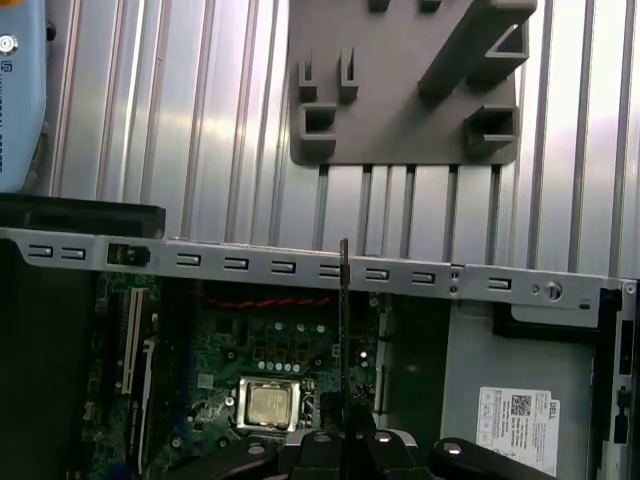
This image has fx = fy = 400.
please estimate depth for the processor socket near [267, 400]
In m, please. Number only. 0.333
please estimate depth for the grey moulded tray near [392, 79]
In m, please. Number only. 0.358
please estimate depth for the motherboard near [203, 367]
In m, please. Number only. 0.338
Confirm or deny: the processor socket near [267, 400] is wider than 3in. no
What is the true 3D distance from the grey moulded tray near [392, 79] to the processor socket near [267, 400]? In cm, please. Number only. 30.3
